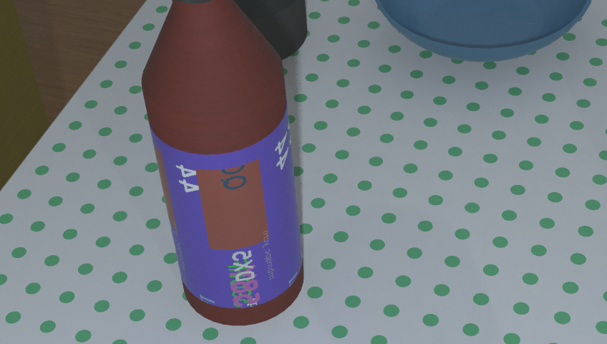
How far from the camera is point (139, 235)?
70.3cm

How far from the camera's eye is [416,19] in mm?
828

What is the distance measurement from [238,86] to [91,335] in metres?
0.188

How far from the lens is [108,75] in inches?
32.13

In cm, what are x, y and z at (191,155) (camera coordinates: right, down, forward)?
(-5.3, -0.8, 56.3)

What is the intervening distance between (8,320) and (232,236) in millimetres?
152

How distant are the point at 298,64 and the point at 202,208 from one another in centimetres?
24.6

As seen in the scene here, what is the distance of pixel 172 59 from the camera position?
1.781 feet

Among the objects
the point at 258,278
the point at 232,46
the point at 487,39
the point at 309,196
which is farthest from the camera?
the point at 487,39

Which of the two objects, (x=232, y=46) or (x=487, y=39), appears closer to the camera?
(x=232, y=46)

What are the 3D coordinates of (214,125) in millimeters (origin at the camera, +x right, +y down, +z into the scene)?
(-41, -21, 548)

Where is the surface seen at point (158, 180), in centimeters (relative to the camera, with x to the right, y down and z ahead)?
(-9.0, 0.6, 73.6)

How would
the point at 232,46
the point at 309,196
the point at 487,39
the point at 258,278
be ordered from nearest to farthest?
1. the point at 232,46
2. the point at 258,278
3. the point at 309,196
4. the point at 487,39

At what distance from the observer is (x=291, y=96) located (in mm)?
787

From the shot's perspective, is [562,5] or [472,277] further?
[562,5]

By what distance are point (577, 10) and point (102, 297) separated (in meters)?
0.367

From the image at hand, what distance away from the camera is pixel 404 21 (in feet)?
2.678

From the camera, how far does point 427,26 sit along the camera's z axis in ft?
2.707

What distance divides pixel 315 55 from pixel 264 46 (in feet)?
0.855

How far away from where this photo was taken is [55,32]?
2007mm

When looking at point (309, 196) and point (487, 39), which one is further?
point (487, 39)

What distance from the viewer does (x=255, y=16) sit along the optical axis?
784mm

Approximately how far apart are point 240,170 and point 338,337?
122 mm
